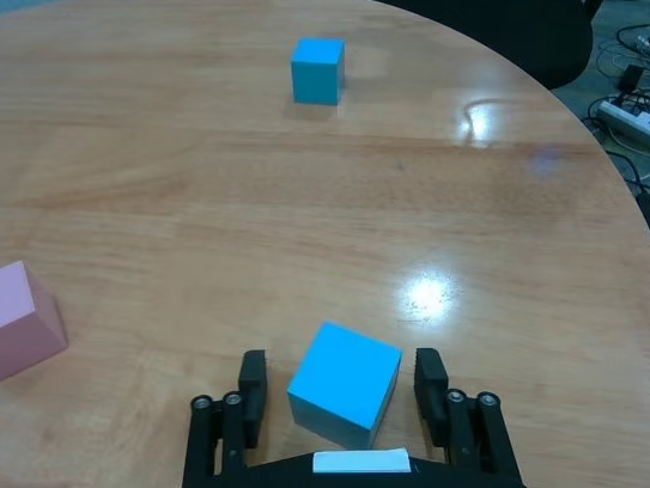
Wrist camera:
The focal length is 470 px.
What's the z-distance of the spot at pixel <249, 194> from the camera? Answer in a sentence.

I'd estimate 0.254 m.

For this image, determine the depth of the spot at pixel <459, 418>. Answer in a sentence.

The camera is 0.141 m from the spot at pixel <459, 418>.

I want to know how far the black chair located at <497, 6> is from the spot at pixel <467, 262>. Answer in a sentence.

It's about 1.067 m.

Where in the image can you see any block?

<344, 382>

